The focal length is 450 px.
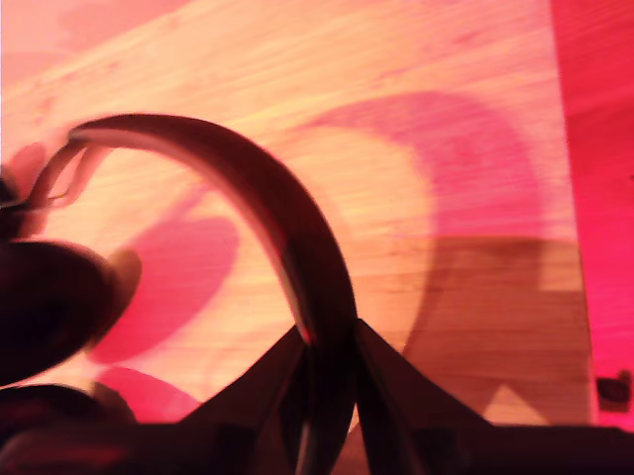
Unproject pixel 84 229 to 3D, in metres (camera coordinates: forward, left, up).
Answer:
(0.265, 0.139, 0.005)

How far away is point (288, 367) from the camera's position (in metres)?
0.099

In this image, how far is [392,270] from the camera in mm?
165

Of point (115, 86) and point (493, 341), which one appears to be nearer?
point (493, 341)

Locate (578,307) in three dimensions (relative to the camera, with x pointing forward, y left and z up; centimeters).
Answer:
(13.5, -7.6, -2.1)

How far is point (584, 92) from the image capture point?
28.3cm

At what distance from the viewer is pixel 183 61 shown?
262 millimetres

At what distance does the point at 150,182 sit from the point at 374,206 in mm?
136

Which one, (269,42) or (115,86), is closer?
(269,42)

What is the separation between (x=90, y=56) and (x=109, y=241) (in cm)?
15.2

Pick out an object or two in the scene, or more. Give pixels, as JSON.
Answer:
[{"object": "band", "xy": [286, 248]}]

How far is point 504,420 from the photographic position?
13.6 centimetres

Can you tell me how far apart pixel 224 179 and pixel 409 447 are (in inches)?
2.68

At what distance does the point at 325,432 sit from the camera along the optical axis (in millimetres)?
111

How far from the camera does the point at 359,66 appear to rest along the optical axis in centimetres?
19.8

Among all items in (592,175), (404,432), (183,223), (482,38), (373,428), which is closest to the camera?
(404,432)

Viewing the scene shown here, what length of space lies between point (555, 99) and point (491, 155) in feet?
0.090

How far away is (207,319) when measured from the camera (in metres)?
0.202
